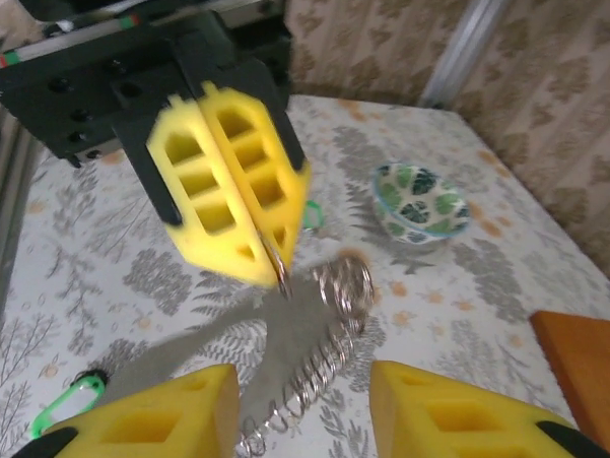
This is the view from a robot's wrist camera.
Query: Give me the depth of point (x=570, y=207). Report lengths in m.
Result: 0.612
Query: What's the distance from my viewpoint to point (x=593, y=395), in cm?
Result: 38.2
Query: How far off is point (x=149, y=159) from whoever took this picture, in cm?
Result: 11.7
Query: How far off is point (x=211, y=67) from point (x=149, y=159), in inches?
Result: 1.4
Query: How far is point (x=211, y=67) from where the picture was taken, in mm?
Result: 122
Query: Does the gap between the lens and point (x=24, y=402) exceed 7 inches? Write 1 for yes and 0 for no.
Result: 1
